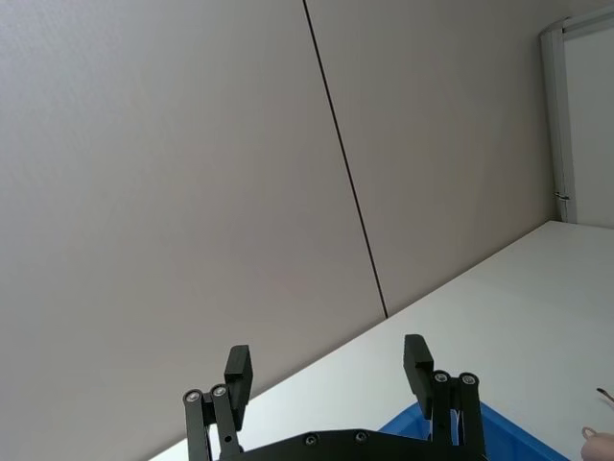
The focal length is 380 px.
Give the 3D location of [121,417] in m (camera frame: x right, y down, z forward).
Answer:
(-0.225, 0.231, 0.449)

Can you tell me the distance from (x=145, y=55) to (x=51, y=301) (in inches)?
11.14

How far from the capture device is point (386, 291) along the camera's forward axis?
606 millimetres

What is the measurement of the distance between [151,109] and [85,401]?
341 mm

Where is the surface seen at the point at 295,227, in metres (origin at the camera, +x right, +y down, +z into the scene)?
(-0.019, 0.003, 0.517)

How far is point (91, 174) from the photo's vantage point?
401 millimetres

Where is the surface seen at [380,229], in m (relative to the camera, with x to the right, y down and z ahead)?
(0.110, 0.007, 0.582)

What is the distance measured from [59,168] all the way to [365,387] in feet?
1.418

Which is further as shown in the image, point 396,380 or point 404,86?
point 404,86

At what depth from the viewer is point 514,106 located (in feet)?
2.185

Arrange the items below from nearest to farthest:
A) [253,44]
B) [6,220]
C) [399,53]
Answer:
[6,220] < [253,44] < [399,53]

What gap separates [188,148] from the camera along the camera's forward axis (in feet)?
1.447

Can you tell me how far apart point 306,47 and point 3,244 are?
0.408 metres

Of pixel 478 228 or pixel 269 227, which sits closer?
pixel 269 227

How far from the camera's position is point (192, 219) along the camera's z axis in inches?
17.91

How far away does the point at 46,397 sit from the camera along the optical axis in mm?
410

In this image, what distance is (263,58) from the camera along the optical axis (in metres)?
0.466

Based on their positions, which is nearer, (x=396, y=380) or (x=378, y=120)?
(x=396, y=380)

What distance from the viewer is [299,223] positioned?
0.520 m

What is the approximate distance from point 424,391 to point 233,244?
363 millimetres

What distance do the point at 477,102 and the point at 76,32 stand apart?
22.55 inches

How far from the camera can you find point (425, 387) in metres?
0.150

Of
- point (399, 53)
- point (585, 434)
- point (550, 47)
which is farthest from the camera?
point (550, 47)
